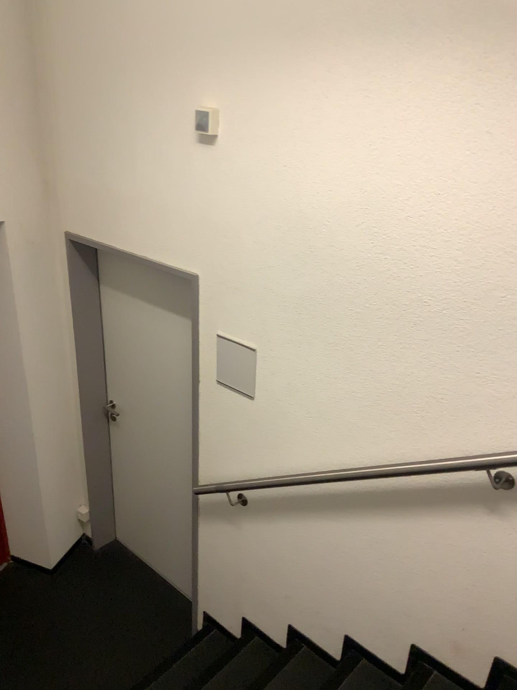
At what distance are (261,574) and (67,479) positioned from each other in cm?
144

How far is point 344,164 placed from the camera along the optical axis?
1.73 m

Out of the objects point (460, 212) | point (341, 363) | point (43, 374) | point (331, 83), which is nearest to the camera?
point (460, 212)

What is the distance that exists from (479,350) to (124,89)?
1.71 m

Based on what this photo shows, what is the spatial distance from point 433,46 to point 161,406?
82.8 inches

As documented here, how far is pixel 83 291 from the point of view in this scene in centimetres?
308

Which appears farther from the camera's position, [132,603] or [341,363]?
[132,603]

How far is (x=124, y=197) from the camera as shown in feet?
8.17

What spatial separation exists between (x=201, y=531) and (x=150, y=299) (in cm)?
116

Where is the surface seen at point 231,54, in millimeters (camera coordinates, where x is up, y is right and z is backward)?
(940, -86, -1895)

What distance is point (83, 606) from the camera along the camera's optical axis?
3201 mm

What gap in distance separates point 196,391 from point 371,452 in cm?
102

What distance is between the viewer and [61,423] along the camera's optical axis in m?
3.27

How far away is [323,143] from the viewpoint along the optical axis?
1757 mm

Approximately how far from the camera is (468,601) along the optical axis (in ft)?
6.07

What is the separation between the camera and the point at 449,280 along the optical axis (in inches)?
63.0

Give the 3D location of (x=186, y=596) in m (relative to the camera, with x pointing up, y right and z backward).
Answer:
(-1.46, -0.41, -3.24)

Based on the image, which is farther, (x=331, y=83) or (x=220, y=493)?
(x=220, y=493)

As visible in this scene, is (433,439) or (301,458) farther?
(301,458)

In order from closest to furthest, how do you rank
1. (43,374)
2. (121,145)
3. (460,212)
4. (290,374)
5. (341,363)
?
(460,212)
(341,363)
(290,374)
(121,145)
(43,374)

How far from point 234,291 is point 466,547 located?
3.90 feet

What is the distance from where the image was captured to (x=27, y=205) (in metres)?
2.70

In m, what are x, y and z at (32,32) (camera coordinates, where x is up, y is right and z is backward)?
(1.39, -1.03, -2.61)
